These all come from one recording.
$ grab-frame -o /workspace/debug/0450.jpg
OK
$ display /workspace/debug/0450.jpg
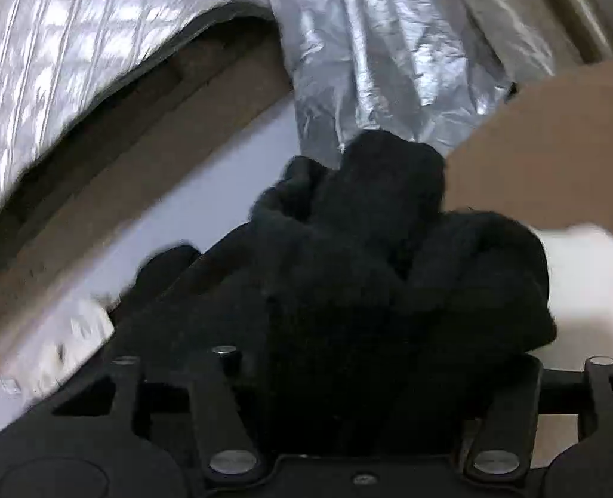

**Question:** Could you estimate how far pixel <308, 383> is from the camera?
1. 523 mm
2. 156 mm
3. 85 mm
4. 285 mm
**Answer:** 3

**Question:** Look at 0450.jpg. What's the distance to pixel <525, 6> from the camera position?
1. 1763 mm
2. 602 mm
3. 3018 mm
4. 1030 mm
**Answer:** 2

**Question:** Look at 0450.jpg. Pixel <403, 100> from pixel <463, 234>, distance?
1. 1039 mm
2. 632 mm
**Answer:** 2

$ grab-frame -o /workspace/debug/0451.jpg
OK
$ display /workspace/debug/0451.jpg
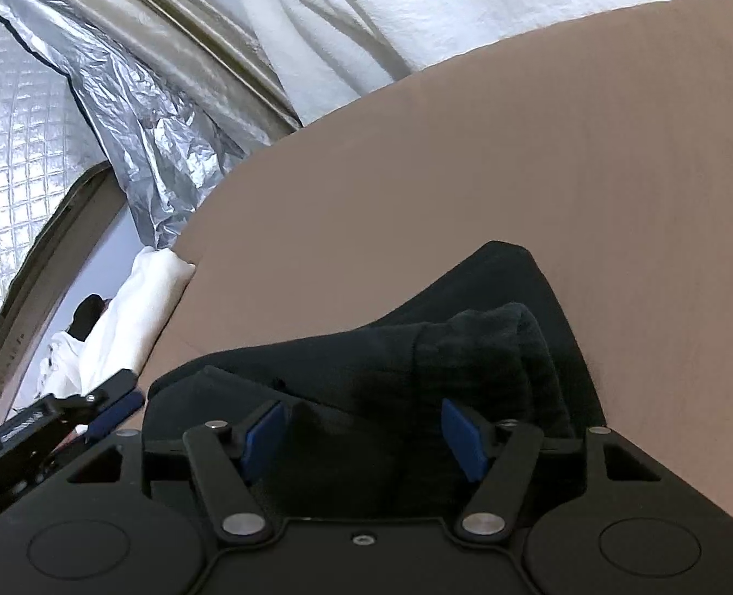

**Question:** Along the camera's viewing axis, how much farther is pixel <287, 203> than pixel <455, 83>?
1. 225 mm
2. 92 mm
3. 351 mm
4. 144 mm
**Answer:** 2

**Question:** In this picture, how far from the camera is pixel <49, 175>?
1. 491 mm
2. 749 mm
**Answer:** 2

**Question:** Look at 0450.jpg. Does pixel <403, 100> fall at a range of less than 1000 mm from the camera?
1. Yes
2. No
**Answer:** 1

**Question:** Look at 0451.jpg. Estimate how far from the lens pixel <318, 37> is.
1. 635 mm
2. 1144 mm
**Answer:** 1

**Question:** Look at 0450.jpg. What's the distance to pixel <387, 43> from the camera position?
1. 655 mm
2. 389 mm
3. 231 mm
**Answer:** 1

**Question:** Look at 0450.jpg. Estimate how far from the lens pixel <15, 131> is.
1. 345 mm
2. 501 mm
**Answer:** 2

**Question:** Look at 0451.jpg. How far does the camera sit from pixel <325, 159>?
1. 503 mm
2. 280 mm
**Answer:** 1

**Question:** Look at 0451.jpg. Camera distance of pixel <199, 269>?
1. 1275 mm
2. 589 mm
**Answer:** 2

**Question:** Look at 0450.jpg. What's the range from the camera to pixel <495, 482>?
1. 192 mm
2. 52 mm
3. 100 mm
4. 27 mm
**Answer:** 2

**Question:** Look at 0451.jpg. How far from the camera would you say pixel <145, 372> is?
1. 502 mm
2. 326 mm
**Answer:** 1

